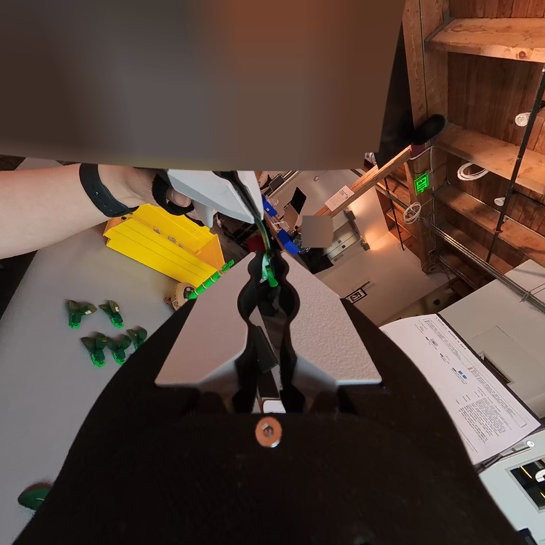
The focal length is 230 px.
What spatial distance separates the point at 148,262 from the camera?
56.1cm

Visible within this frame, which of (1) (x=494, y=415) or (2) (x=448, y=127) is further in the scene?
(2) (x=448, y=127)

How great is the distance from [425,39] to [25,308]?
3902 mm

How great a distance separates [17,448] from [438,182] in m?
5.353

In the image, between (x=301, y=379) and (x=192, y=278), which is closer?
(x=301, y=379)

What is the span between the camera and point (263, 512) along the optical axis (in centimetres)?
4.0

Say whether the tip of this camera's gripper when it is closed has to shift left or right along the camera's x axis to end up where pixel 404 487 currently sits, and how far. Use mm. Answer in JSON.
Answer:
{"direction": "right", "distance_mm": 26}

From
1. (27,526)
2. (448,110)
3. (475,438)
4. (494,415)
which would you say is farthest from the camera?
(448,110)

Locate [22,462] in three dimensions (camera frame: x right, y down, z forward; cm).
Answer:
(-25.7, 19.6, 23.5)

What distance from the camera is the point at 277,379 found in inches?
29.13

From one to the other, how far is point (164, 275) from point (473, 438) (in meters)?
0.745

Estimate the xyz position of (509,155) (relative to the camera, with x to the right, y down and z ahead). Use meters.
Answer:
(2.772, -1.372, 2.679)

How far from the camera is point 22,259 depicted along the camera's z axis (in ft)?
1.082

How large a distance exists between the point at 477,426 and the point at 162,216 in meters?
0.894

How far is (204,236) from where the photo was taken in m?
0.779

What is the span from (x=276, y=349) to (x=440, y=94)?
150.80 inches

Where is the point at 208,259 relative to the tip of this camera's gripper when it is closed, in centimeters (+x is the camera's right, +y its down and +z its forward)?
(-20.7, -3.0, 59.3)

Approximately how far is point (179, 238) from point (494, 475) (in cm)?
462.0

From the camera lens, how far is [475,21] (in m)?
2.187

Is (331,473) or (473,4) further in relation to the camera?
(473,4)

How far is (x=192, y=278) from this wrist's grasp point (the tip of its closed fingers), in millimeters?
532

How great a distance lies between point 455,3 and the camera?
7.435ft

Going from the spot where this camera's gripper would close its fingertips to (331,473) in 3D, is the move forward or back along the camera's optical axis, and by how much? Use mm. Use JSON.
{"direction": "back", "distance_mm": 109}

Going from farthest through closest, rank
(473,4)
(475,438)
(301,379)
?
(473,4), (475,438), (301,379)

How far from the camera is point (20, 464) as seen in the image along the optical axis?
0.768 ft

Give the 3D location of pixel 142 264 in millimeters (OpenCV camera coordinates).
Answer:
(-319, -21, 562)

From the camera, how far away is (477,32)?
2.126 meters
